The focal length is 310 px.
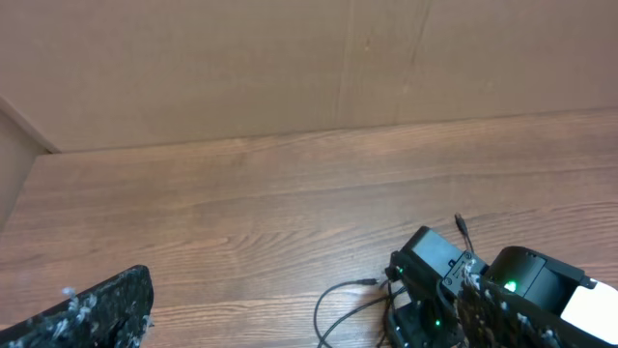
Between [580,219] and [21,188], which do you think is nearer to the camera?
[580,219]

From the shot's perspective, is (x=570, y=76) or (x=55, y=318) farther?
(x=570, y=76)

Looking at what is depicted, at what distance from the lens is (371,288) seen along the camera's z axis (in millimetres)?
571

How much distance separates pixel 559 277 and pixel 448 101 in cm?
55.5

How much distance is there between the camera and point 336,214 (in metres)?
0.652

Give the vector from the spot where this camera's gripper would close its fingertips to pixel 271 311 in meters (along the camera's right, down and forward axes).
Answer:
(-0.067, 0.208, 0.458)

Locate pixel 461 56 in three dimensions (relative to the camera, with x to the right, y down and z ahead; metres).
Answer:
(0.305, -0.238, 0.629)

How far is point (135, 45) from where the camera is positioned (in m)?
0.549

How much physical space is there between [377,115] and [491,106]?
284 millimetres

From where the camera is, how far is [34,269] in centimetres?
60.2

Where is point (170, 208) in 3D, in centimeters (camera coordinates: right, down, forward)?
(-29.8, 7.2, 66.7)

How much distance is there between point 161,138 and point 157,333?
0.429 meters

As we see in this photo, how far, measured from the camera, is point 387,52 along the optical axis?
605 millimetres

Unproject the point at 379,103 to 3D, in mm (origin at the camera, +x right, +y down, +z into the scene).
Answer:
(160, -162, 720)

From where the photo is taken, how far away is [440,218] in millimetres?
642

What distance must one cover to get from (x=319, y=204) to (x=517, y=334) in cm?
59.7

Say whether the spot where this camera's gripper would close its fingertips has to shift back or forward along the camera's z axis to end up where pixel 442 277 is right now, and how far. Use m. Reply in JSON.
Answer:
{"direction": "forward", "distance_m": 0.225}

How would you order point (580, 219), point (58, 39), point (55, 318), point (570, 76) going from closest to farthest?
point (55, 318) → point (58, 39) → point (580, 219) → point (570, 76)

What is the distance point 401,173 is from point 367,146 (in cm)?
10.3

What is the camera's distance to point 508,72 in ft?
2.200

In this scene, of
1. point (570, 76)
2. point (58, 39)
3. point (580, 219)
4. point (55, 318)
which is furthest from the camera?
point (570, 76)

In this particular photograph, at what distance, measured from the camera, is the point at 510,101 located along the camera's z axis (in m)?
0.749

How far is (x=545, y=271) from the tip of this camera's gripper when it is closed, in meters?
0.264

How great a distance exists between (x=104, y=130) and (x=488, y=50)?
2.760ft

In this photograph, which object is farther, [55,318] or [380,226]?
[380,226]

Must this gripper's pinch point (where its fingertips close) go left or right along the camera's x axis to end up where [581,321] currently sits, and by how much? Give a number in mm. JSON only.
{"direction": "right", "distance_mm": 198}

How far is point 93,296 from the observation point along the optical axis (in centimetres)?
7.2
